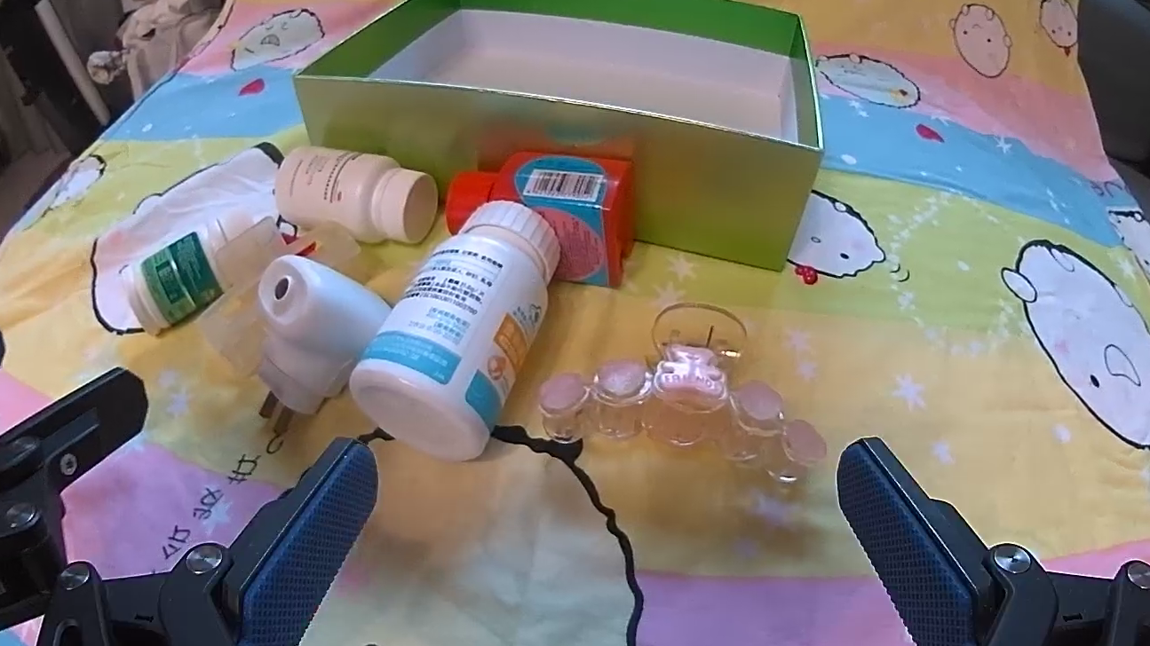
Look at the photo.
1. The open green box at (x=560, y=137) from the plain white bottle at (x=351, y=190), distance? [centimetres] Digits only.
10.5
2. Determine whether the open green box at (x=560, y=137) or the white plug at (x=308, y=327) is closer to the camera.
white plug
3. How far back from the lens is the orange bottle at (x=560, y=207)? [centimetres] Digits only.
22.0
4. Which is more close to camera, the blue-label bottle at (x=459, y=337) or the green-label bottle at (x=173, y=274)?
blue-label bottle
